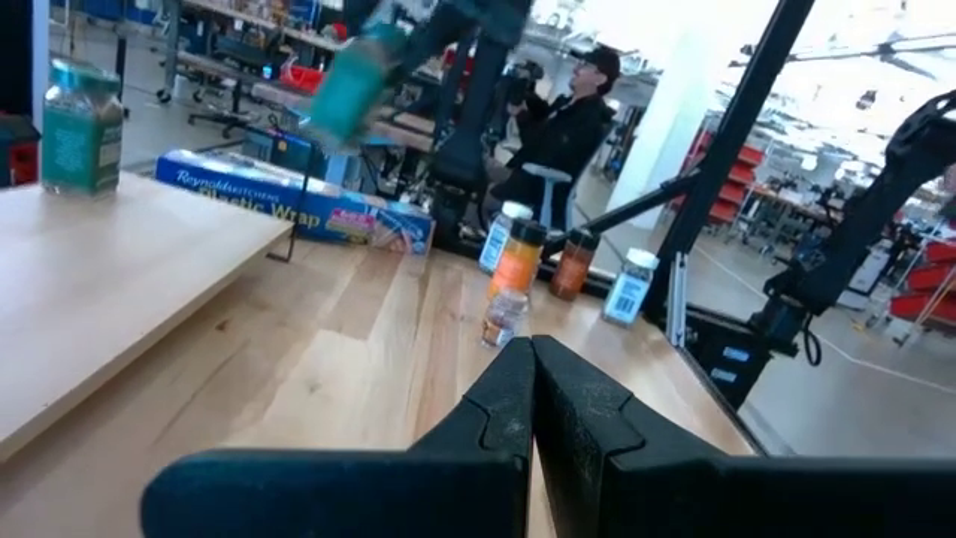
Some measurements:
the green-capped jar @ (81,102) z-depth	38.8 centimeters
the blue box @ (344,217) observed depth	64.6 centimeters
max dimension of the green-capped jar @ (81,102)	10.7 centimeters
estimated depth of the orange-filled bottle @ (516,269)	61.1 centimeters
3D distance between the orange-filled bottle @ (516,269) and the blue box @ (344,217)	24.0 centimeters
